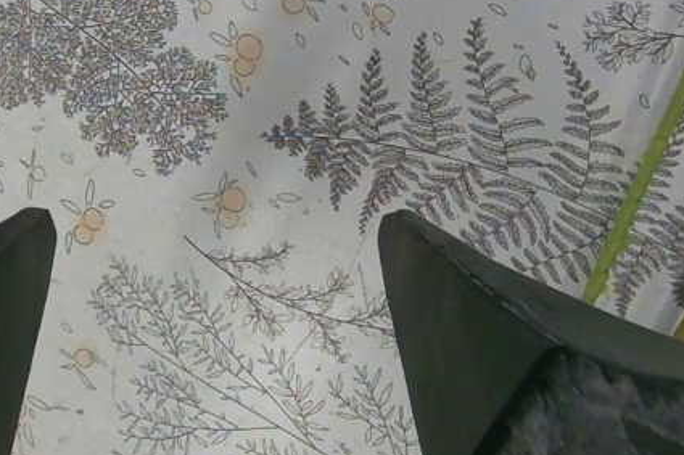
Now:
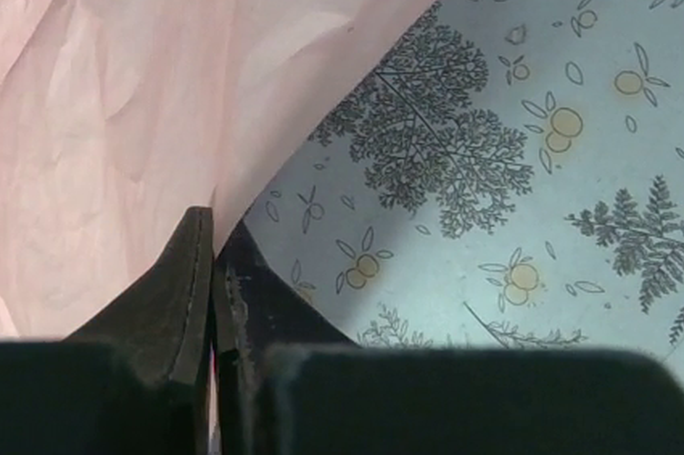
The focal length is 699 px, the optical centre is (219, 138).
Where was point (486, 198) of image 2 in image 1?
[191, 130]
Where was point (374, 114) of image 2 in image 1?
[81, 67]
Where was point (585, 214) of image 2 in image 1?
[275, 129]
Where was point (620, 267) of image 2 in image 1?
[311, 173]
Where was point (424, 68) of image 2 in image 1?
[120, 16]
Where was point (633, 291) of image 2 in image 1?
[324, 193]
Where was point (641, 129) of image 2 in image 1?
[309, 43]
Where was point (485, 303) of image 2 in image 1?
[202, 232]
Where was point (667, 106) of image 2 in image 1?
[326, 20]
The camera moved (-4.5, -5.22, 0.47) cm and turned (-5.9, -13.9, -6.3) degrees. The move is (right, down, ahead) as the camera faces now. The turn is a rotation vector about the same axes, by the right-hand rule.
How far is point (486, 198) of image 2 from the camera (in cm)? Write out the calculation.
Match in image 1: (191, 130)
Lens distortion: small
Without the rotation = (191, 130) rotated by (5.9, 13.9, 6.3) degrees = (368, 63)
Shift in y = 63 − 198 = -135 px
Pixels from centre = 63 − 138 = -75 px
Depth = (focal length × move down − pixels from centre × move ahead) / shift = (699 × (-5.22) − (-75) × 0.47) / (-135) = (-3648.78 − (-35.25)) / (-135) = -3613.53 / (-135) = 26.8 cm
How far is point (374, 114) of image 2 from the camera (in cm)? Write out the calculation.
Match in image 1: (81, 67)
Lens distortion: small
Without the rotation = (81, 67) rotated by (5.9, 13.9, 6.3) degrees = (264, -11)
Shift in y = -11 − 114 = -125 px
Pixels from centre = -11 − 138 = -149 px
Depth = (focal length × move down − pixels from centre × move ahead) / shift = (699 × (-5.22) − (-149) × 0.47) / (-125) = (-3648.78 − (-70.03)) / (-125) = -3578.75 / (-125) = 28.6 cm
